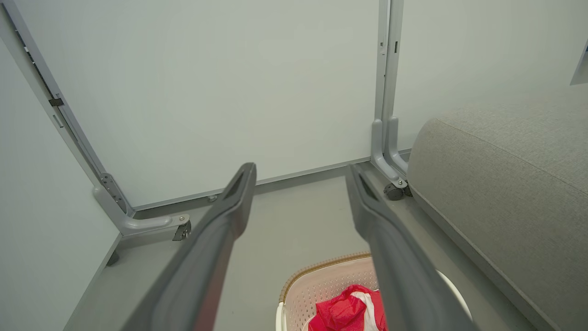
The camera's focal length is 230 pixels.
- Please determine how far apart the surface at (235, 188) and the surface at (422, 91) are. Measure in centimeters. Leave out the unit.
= 92.6
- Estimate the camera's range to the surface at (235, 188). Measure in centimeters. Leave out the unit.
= 9.1
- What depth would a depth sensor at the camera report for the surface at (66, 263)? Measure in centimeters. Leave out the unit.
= 49.3
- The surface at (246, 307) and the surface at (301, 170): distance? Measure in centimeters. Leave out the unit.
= 48.7
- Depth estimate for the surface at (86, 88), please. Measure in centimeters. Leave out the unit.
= 60.3
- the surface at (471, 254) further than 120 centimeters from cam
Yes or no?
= No
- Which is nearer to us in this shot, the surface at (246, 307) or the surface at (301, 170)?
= surface at (246, 307)
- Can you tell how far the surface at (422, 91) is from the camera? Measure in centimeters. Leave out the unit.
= 82.6
